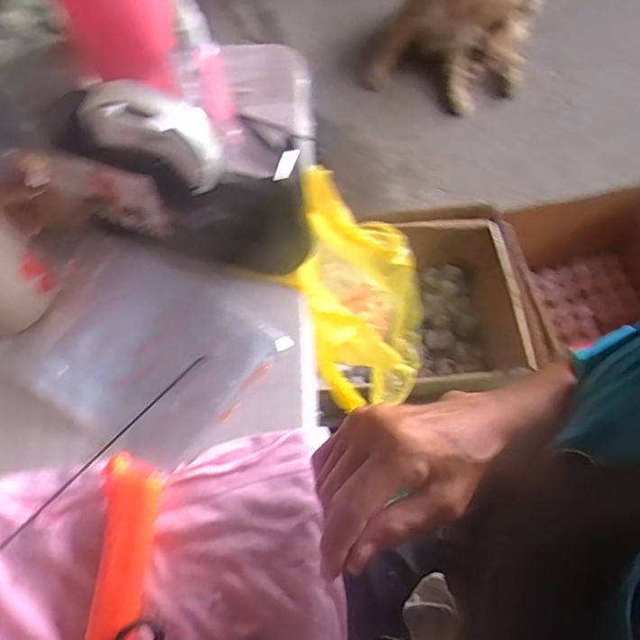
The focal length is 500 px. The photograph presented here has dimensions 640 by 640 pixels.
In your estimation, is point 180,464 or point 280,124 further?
point 280,124

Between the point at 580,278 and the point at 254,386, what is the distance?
37.53 inches

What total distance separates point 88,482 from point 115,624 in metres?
0.091

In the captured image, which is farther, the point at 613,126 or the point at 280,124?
the point at 613,126

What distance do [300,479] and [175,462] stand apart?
0.285 ft

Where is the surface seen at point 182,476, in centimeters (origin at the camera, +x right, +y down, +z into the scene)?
(-9.2, 10.5, 33.7)

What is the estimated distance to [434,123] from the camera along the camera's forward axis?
135.8cm

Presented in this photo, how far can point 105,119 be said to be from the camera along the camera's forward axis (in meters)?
0.312

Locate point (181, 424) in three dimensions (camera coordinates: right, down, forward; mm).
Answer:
(-97, 73, 353)

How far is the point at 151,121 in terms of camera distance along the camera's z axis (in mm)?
307

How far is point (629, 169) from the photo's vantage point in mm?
1417

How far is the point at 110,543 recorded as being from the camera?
0.301 meters

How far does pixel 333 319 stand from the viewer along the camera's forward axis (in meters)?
0.416

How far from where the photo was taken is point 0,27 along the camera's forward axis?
39.9 cm

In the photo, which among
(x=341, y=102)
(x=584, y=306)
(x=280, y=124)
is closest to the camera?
(x=280, y=124)

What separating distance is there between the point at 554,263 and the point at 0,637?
1087 millimetres

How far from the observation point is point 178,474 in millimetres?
338

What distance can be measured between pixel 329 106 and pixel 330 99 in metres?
0.024

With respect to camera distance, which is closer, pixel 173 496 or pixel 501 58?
pixel 173 496

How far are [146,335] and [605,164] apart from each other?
4.746ft

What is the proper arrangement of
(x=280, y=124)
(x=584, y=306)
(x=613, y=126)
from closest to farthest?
(x=280, y=124), (x=584, y=306), (x=613, y=126)

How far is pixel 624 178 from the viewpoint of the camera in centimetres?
144.2

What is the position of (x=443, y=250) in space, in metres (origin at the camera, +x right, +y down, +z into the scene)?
(0.221, -0.125, 0.896)
